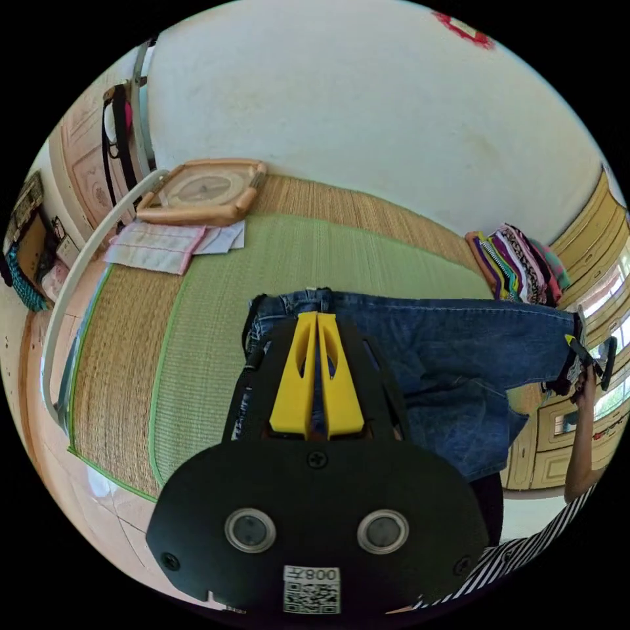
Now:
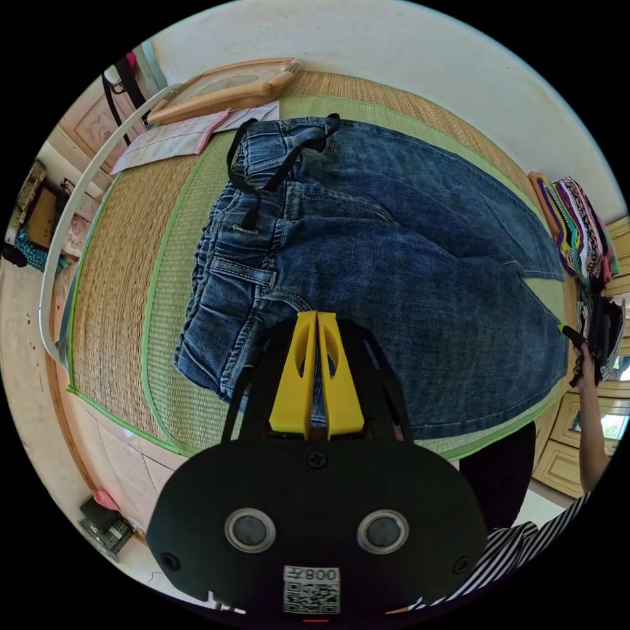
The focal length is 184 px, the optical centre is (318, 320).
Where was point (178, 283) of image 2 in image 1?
[175, 392]
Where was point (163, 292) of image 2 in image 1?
[163, 396]
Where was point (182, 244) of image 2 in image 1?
[175, 361]
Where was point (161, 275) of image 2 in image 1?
[160, 383]
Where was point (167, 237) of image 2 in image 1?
[162, 353]
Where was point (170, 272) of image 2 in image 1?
[168, 382]
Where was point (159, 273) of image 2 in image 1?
[159, 381]
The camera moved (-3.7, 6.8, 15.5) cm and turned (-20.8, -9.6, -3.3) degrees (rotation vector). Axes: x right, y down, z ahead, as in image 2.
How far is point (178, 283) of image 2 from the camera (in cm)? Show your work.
In image 1: (175, 392)
Lens distortion: too large to triangulate
Estimated depth ≈ 24.1 cm
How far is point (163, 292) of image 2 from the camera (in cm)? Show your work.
In image 1: (163, 396)
Lens distortion: too large to triangulate
Estimated depth ≈ 23.7 cm
